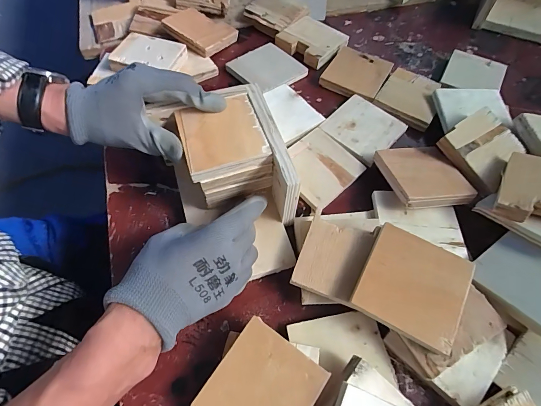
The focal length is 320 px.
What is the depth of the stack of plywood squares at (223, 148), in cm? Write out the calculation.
Opposite edges: (220, 90), (256, 190)
Physical span ≈ 11.8 cm
Apparent span = √((256 - 220)² + (190 - 90)²) = 106 px
Depth = focal length × physical span / apparent span = 320 × 11.8 / 106 = 35.6 cm
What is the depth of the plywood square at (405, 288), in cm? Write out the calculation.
Opposite edges: (364, 266), (462, 312)
Physical span ≈ 10.1 cm
Apparent span = √((462 - 364)² + (312 - 266)²) = 108 px
Depth = focal length × physical span / apparent span = 320 × 10.1 / 108 = 29.9 cm
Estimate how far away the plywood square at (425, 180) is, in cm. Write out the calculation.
Opposite edges: (374, 154), (477, 194)
Physical span ≈ 13.4 cm
Apparent span = √((477 - 374)² + (194 - 154)²) = 110 px
Depth = focal length × physical span / apparent span = 320 × 13.4 / 110 = 39.0 cm
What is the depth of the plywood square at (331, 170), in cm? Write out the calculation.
Opposite edges: (300, 197), (350, 152)
Physical span ≈ 8.7 cm
Apparent span = √((350 - 300)² + (197 - 152)²) = 67 px
Depth = focal length × physical span / apparent span = 320 × 8.7 / 67 = 41.6 cm
